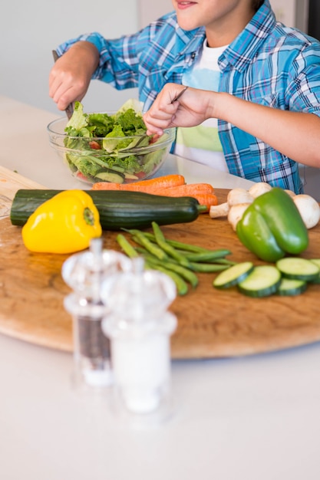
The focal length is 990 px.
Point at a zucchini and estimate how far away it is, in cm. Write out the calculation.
Position in the image: (116, 207)
Edges: (13, 204), (203, 210)
Size in pixels = sqrt((203 - 13)^2 + (210 - 204)^2) = 190 px
Real size ≈ 24.9 cm
Depth = focal length * real size / size in pixels = 990 * 24.9 / 190 = 129.7 cm
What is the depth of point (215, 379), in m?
1.028
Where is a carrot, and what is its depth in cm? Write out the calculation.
Position in the image: (143, 184)
Edges: (91, 189), (185, 181)
Size in pixels = sqrt((185 - 91)^2 + (189 - 181)^2) = 94 px
Real size ≈ 13.7 cm
Depth = focal length * real size / size in pixels = 990 * 13.7 / 94 = 144.3 cm
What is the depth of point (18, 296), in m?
1.149
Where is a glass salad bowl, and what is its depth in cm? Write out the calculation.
Position in the image: (108, 145)
Edges: (50, 137), (168, 152)
Size in pixels = sqrt((168 - 50)^2 + (152 - 137)^2) = 119 px
Real size ≈ 18.3 cm
Depth = focal length * real size / size in pixels = 990 * 18.3 / 119 = 152.2 cm
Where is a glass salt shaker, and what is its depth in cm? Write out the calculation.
Position in the image: (141, 340)
Edges: (136, 259), (144, 417)
Size in pixels = sqrt((144 - 136)^2 + (417 - 259)^2) = 158 px
Real size ≈ 14.7 cm
Depth = focal length * real size / size in pixels = 990 * 14.7 / 158 = 92.1 cm
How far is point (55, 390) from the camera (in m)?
1.016
